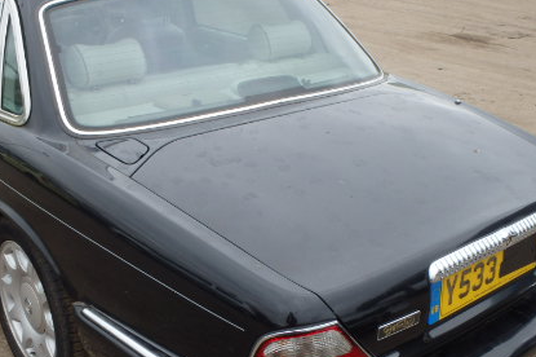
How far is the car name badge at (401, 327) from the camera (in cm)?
154.6
